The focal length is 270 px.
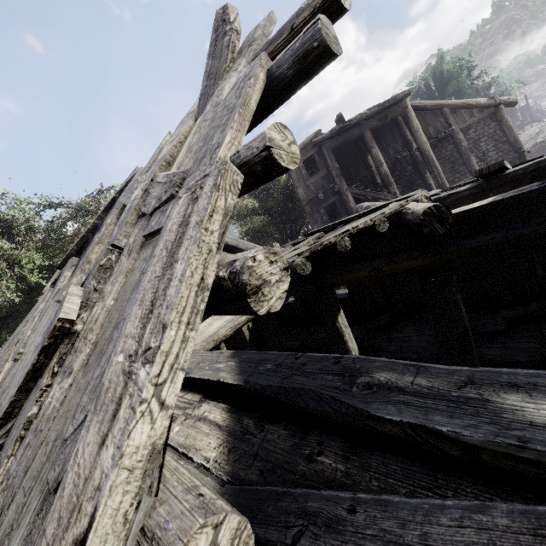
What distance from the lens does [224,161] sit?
0.99m

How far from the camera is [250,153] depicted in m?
1.38

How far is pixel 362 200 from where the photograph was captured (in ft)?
56.3

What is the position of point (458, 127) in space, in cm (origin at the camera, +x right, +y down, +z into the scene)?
(1063, -833, 1564)

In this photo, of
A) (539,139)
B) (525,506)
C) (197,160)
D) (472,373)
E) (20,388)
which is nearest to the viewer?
(525,506)

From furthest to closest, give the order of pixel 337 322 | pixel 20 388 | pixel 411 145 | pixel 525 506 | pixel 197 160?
1. pixel 411 145
2. pixel 337 322
3. pixel 20 388
4. pixel 197 160
5. pixel 525 506

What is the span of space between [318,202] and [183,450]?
15.2m

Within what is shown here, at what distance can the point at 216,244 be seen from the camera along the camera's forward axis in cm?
93

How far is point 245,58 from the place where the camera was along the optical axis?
7.80 ft

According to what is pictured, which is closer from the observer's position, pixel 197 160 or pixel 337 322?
pixel 197 160

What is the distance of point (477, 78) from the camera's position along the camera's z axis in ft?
106

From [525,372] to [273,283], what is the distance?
1.03 m

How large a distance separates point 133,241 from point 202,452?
59.9 inches

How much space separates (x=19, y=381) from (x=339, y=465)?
7.76ft

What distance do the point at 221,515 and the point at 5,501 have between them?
1.57 meters

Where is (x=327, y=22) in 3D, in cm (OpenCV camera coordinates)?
(32, -147, 160)

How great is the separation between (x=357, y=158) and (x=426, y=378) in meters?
17.8

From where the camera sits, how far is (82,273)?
2.99m

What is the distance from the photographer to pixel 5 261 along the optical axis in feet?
28.1

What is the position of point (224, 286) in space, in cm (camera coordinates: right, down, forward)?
(-16, 4, 92)

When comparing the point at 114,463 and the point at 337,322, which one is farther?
the point at 337,322

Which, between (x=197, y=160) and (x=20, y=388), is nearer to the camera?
(x=197, y=160)

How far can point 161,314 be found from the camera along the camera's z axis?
84cm
